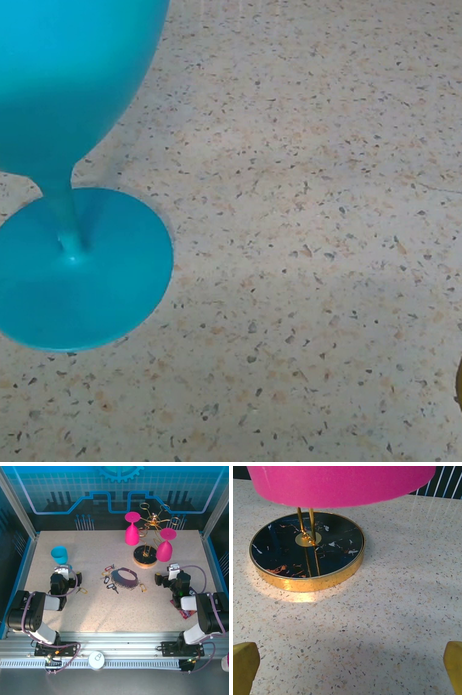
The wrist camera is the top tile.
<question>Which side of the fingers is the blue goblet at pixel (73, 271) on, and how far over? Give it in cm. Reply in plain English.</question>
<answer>5.6 cm left to line up with the blue goblet at pixel (73, 271).</answer>
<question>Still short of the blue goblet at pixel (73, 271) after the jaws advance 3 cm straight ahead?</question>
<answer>yes</answer>
